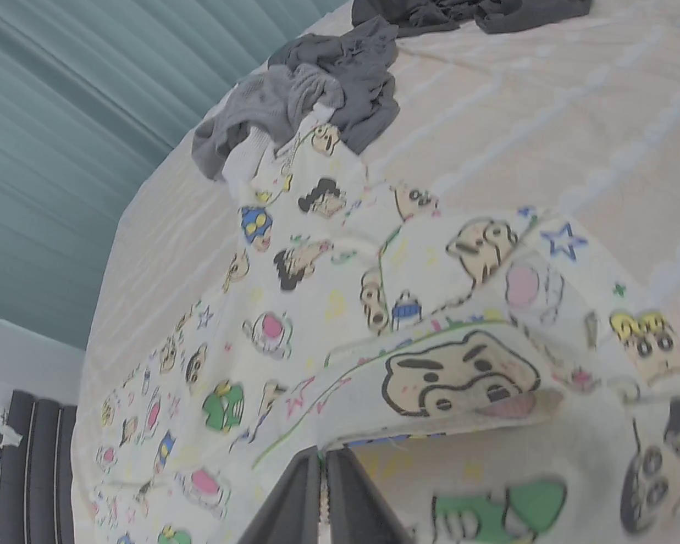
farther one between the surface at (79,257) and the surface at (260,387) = surface at (79,257)
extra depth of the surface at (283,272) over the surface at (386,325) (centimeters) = 7.1
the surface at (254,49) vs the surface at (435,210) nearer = surface at (435,210)
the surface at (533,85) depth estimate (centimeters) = 21.8
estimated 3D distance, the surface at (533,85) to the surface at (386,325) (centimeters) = 26.6
